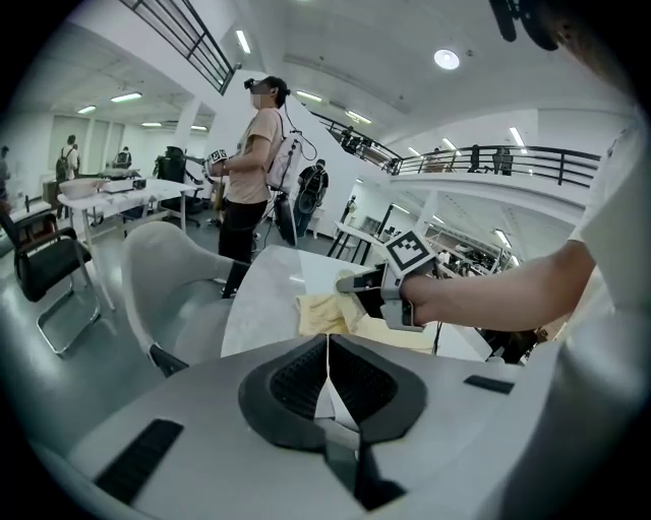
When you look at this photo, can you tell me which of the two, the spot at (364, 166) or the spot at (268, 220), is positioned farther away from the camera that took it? The spot at (364, 166)
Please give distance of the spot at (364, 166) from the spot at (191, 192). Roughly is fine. 5432 millimeters
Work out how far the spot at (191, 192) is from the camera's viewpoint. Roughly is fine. 1709 millimeters
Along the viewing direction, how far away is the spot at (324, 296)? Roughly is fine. 449 millimeters
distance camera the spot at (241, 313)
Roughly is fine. 310 millimeters
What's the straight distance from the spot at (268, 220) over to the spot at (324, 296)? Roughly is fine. 3737 millimeters
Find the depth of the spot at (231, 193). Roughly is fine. 888 millimeters
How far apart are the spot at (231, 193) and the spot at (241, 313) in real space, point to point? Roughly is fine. 924 millimeters
